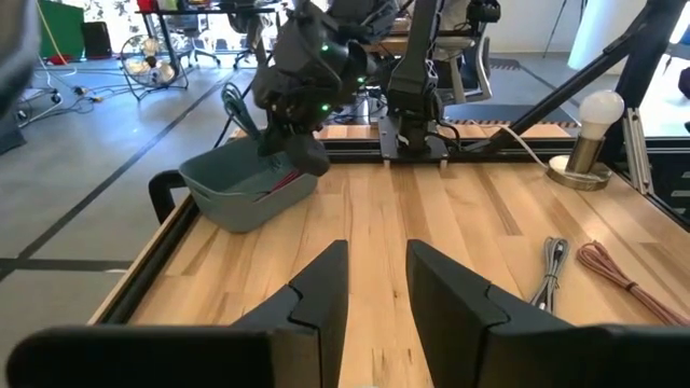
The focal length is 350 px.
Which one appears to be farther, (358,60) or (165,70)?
(165,70)

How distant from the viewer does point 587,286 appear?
41.7 cm

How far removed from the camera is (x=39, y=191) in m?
2.223

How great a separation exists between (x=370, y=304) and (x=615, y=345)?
385 mm

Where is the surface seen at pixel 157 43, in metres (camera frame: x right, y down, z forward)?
(-1.954, -1.589, 3.569)

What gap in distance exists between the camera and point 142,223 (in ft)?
6.297

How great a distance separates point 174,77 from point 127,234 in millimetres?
2465

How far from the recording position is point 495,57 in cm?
427.5

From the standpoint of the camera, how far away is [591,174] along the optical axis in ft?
1.978

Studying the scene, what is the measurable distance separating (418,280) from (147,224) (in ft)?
7.017

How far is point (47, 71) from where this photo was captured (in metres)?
3.831

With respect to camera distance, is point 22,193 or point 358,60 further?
point 22,193

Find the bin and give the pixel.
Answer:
(243,189)

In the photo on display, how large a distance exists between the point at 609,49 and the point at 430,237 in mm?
440

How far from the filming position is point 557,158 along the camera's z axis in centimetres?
64.6

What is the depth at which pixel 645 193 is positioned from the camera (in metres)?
0.577

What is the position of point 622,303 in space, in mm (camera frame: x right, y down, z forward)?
(315, 121, 395)

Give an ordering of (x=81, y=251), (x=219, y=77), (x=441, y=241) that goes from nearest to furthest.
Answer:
(x=441, y=241) → (x=81, y=251) → (x=219, y=77)
